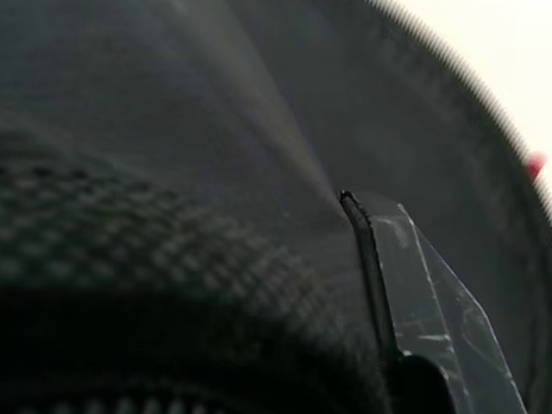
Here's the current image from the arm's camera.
The distance between the camera and point (84, 196) comes out to 0.068 meters.
The distance between the camera and point (433, 369) comes out to 0.062 meters.
The distance between the camera and point (382, 277) comes out to 0.071 meters.
The distance between the camera and point (222, 294) comes out to 0.071 meters.
The distance between the camera and point (171, 390) comes out to 0.069 meters.
The distance between the camera and point (433, 367) comes out to 0.062 meters.
The distance of point (147, 277) from point (433, 369) is about 0.034 meters.
